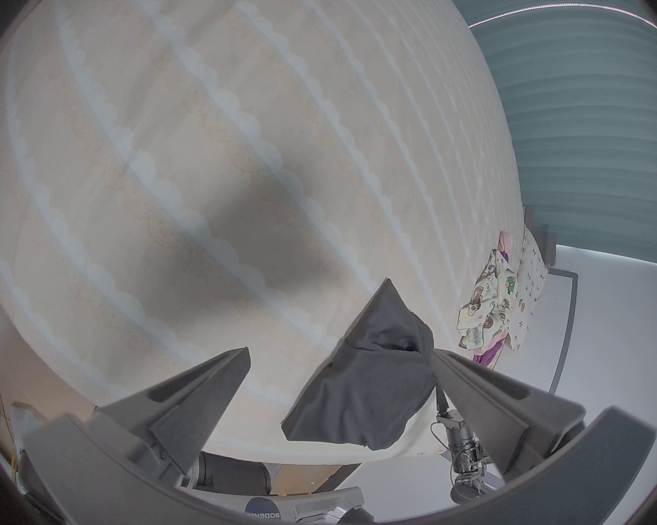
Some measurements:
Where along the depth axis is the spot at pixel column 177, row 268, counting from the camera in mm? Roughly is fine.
118 mm.

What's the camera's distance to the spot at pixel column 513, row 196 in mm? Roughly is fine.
659 mm.

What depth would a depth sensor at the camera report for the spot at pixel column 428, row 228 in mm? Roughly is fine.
268 mm.

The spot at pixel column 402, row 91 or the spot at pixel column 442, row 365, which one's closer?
The spot at pixel column 442, row 365.

